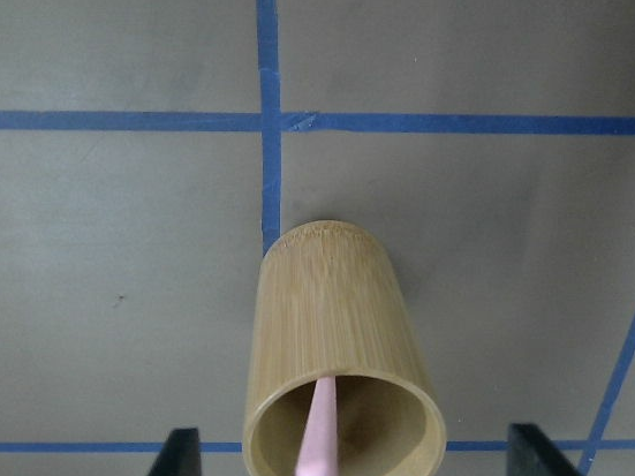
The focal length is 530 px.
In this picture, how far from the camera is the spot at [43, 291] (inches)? 12.8 inches.
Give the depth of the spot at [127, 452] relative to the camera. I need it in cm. 39.1 centimeters.
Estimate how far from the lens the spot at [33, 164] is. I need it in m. 0.288 meters.
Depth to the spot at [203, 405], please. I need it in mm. 372 millimeters.
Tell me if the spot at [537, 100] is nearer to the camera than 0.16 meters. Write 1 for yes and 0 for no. 0
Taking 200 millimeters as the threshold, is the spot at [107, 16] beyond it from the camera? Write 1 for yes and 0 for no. 1
